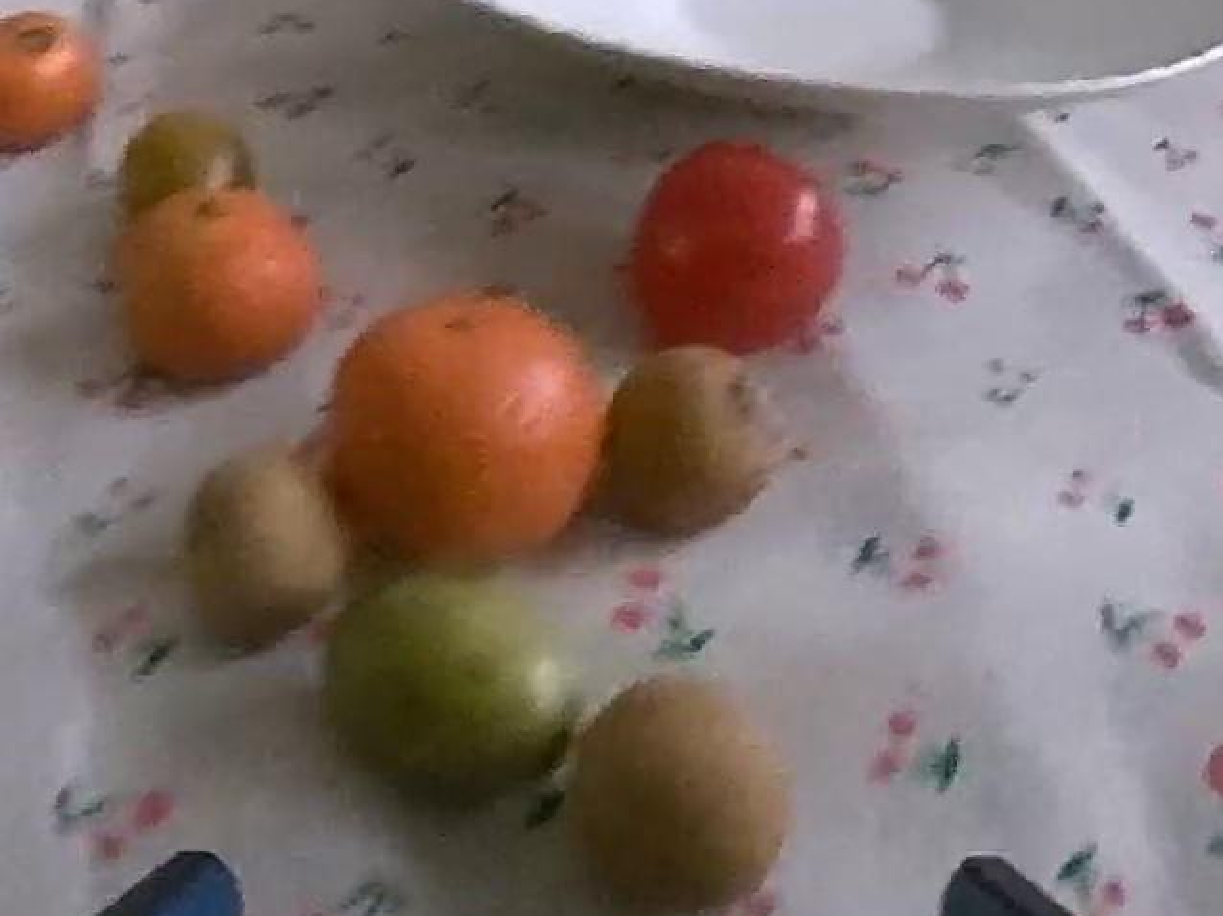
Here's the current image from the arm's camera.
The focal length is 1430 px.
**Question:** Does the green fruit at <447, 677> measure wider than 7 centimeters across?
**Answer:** no

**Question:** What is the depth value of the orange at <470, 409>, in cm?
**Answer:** 20.4 centimeters

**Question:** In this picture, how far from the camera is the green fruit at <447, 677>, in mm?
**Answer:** 181 millimeters

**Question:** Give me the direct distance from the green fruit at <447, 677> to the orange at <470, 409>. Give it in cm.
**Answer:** 4.3 centimeters

